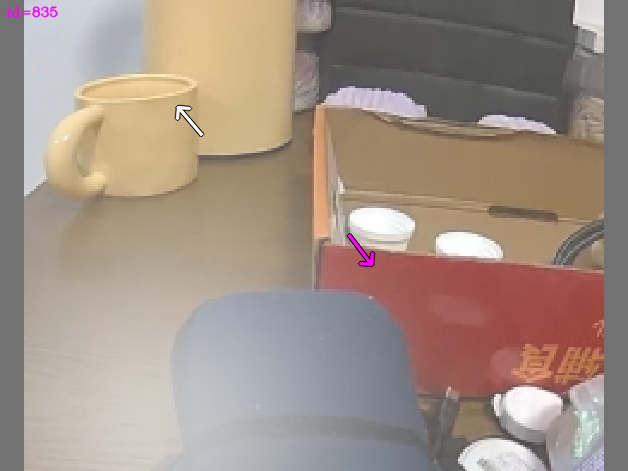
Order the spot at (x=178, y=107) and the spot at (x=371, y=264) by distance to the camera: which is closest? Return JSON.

{"estimate": "spot at (x=371, y=264)"}

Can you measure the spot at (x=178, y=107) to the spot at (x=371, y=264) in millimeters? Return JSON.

{"estimate_mm": 265}

